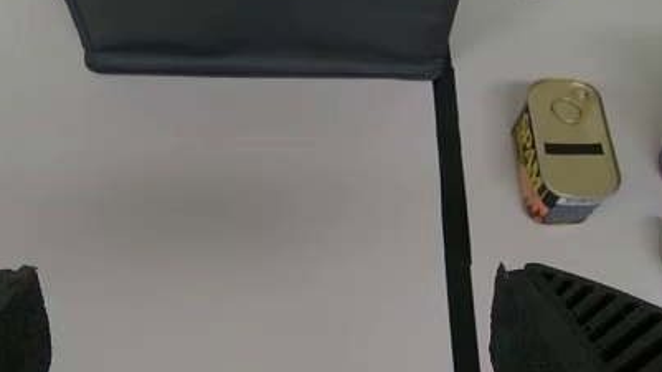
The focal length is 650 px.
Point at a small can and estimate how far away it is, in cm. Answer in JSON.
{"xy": [567, 156], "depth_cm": 45.8}
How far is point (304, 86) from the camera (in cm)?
53.7
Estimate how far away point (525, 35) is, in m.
0.565
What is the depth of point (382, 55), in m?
0.529
